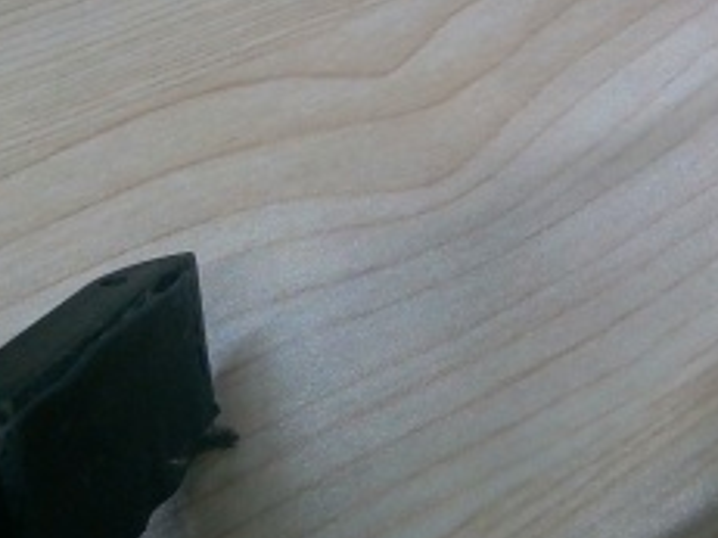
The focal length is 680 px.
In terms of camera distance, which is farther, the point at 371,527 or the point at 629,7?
the point at 629,7

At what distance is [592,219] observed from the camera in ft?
0.402

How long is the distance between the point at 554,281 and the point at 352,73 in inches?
2.39

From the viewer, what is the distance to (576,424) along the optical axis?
11.0cm

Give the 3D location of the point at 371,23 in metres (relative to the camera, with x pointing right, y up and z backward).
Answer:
(0.003, 0.053, -0.146)

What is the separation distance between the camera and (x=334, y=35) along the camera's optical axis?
0.478ft

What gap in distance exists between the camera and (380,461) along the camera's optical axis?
111 millimetres

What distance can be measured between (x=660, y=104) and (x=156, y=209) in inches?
4.00

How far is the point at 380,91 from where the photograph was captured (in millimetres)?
139

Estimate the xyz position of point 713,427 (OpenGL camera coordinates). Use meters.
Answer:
(0.060, -0.027, -0.106)

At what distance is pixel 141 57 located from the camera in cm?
14.8

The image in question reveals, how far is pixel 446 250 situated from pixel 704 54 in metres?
0.072

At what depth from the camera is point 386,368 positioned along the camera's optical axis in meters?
0.117

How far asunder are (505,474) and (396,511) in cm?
1.9

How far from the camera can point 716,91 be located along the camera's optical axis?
0.425ft

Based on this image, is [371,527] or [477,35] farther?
[477,35]

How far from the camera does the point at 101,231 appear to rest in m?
0.133

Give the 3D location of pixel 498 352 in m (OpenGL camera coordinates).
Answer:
(0.025, -0.015, -0.116)

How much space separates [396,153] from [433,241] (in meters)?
0.020

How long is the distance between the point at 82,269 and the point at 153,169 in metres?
0.023
